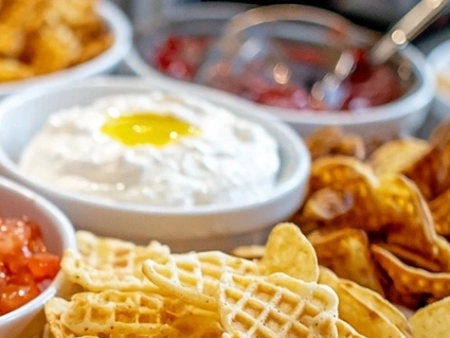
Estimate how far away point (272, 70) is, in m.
0.889
